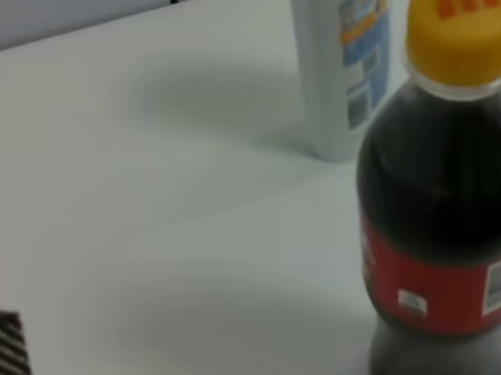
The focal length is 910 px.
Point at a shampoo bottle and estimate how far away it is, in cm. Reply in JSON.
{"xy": [339, 11], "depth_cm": 39.3}
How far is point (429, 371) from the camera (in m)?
0.34
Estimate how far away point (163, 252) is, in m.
0.45
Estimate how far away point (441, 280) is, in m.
0.28
